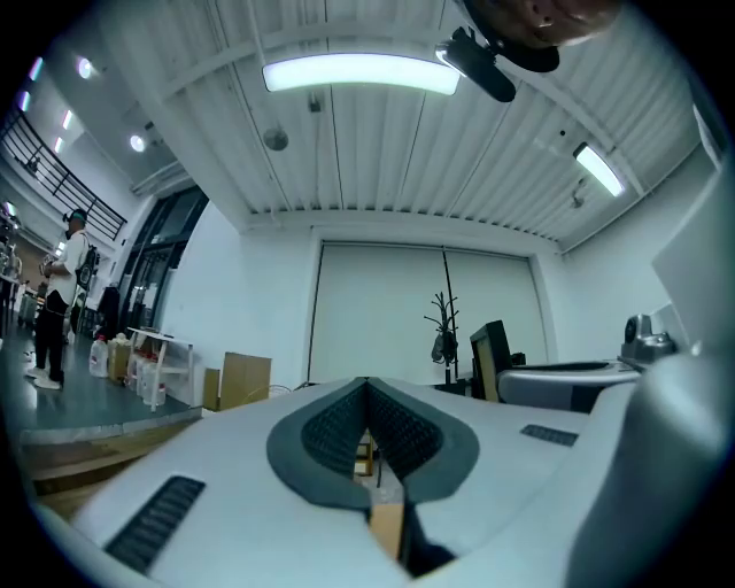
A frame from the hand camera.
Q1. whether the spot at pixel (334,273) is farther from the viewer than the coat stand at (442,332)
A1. Yes.

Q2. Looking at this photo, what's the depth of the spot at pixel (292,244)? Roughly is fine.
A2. 217 centimetres.

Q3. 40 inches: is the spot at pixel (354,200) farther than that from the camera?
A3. Yes.

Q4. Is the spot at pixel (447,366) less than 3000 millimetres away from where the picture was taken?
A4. Yes.

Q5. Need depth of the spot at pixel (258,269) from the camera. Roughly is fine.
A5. 203 centimetres.

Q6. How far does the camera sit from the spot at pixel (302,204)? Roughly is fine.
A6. 214 centimetres.

